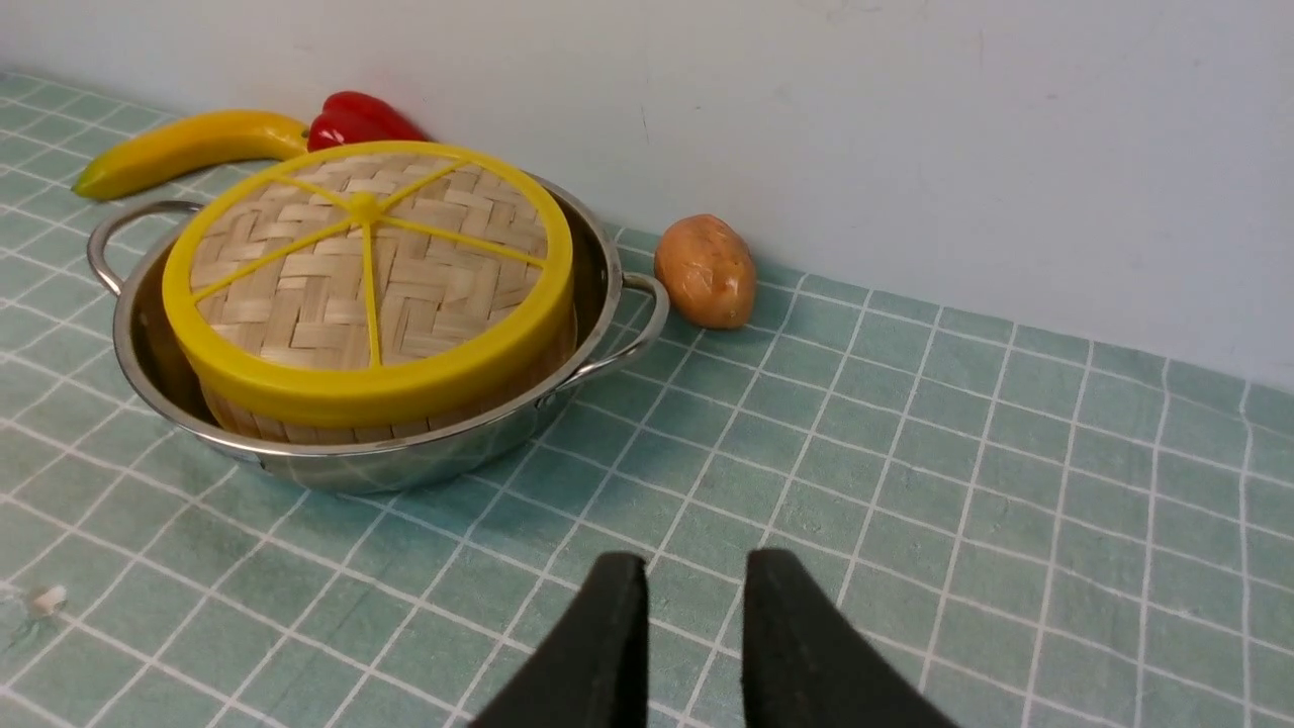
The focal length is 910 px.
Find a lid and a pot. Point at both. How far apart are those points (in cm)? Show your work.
Lid: at (366, 281), depth ≈ 49.0 cm
Pot: at (401, 463), depth ≈ 46.0 cm
Gap in the image plane ≈ 9.8 cm
Depth gap = 49.0 − 46.0 = 3.0 cm
Total distance = √(gap in the image plane² + depth gap²) = √(9.8² + 3.0²) = 10.2 cm
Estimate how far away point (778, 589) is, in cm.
10.1
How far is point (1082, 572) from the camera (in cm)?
48.6
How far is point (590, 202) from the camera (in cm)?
70.6
